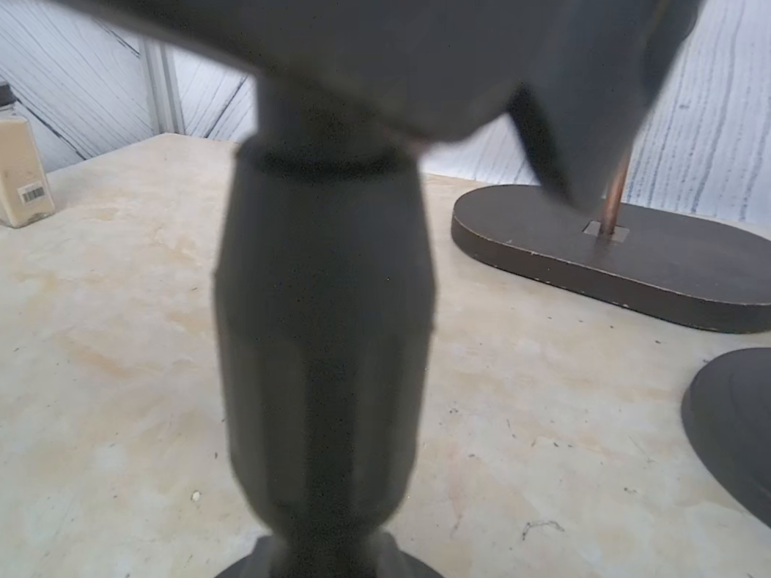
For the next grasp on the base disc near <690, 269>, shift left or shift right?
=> Right
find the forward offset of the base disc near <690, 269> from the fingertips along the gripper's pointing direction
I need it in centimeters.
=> About 20.6 centimeters
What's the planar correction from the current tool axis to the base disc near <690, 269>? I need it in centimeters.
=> 21.9 centimeters right / 4.9 centimeters down
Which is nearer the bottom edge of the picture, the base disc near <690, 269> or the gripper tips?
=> The gripper tips
